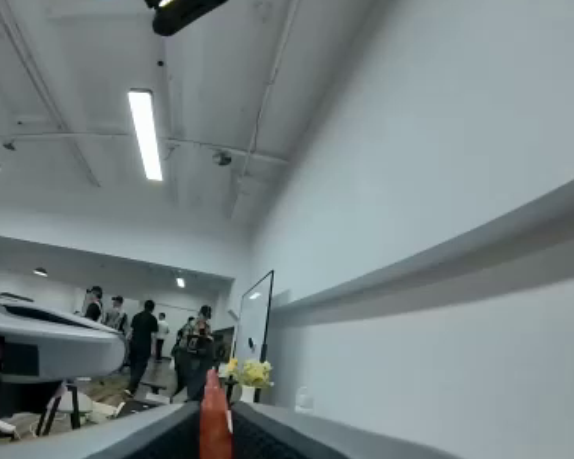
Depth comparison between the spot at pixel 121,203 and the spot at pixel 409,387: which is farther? It would be the spot at pixel 121,203.
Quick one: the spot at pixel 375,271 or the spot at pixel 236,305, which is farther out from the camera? It would be the spot at pixel 236,305.
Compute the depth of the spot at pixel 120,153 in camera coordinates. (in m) Somewhere near 2.82 m.
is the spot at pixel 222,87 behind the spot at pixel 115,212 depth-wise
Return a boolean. False
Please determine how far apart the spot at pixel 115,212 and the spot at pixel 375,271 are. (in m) 3.88 m or so.
